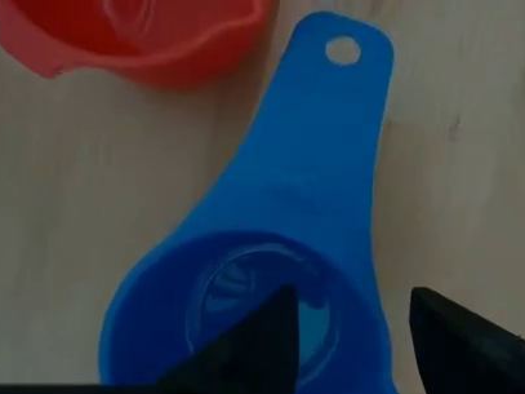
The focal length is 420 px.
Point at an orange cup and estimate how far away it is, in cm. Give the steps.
Location: (61, 36)
Edge pixels: (0, 43), (254, 43)
Size in pixels = 254 - 0 = 254 px
Physical size ~ 7.1 cm
Distance from the camera = focal length * physical size / size in pixels = 420 * 7.1 / 254 = 11.7 cm
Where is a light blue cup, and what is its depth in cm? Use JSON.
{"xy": [170, 302], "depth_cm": 12.1}
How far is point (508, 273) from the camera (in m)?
0.16
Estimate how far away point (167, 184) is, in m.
0.15
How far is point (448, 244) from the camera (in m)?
0.16
